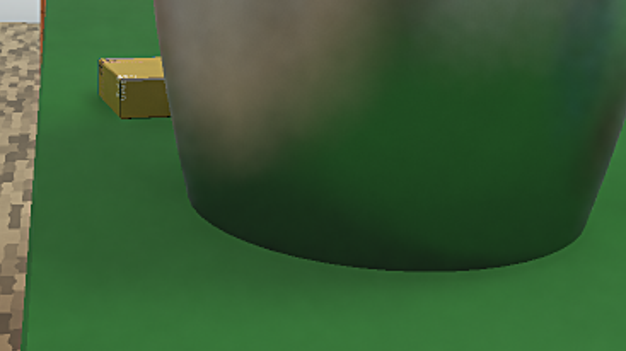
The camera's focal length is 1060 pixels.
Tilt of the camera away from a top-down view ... 72°
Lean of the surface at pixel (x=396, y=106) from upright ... 10°
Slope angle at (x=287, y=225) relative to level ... 77°
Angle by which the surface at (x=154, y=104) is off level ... 90°
